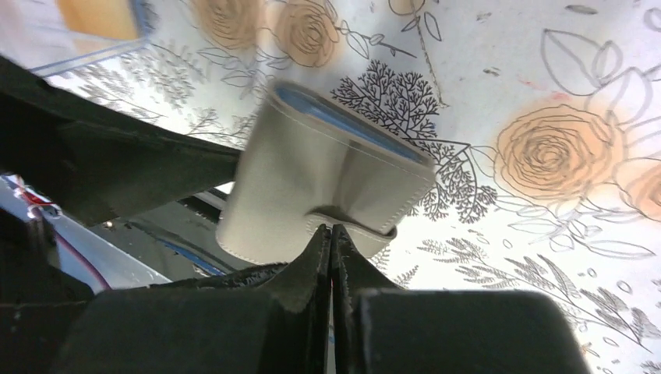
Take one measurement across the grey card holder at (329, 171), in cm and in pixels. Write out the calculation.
Real span ≈ 7.6 cm
Opposite edges: (240, 159), (395, 225)
Span in the image = sqrt((395 - 240)^2 + (225 - 159)^2) = 168 px
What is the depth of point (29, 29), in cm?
21.3
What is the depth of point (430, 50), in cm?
12.2
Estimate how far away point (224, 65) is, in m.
0.163
